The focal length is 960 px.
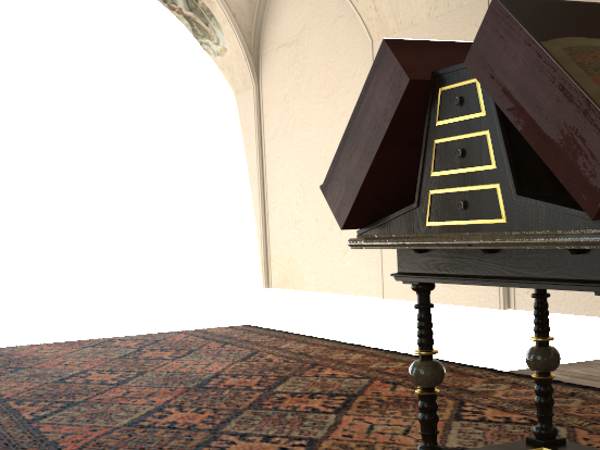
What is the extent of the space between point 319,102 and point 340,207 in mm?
13759

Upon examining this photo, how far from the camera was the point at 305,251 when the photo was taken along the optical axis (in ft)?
60.7

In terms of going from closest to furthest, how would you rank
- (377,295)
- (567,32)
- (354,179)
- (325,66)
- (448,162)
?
(567,32) < (448,162) < (354,179) < (377,295) < (325,66)

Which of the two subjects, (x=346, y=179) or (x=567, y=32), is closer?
(x=567, y=32)

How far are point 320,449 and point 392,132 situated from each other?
213 cm

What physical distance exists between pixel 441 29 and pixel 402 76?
1074cm

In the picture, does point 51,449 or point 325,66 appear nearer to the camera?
point 51,449

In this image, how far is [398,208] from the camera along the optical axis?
13.9ft

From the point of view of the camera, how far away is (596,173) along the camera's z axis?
111 inches

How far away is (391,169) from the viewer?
4.01 meters

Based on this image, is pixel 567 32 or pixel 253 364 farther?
pixel 253 364

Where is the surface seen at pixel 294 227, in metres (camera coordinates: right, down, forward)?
(-0.12, 0.06, 18.94)

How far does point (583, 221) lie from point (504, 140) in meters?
0.46

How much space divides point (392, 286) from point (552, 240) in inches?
493

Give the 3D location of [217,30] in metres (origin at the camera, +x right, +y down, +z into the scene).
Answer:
(-1.71, -4.02, 20.19)

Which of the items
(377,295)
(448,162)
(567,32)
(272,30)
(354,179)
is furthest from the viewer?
(272,30)

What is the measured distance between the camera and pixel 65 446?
18.3 ft

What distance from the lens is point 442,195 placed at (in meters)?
3.67

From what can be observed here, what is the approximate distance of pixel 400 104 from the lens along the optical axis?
375 cm

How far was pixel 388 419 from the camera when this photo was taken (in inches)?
235

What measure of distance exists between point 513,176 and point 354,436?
2.66 m

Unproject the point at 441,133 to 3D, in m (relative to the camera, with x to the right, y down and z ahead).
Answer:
(0.53, -0.34, 3.66)

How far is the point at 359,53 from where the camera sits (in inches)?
646
